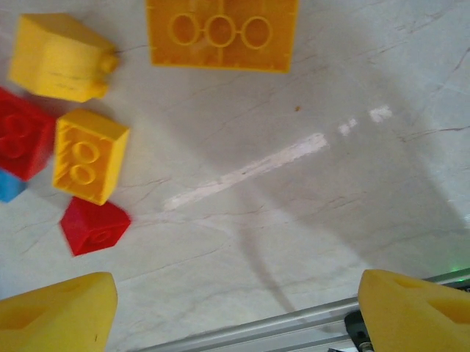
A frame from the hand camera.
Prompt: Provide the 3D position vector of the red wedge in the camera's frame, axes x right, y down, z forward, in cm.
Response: (-8.9, 3.2, 18.5)

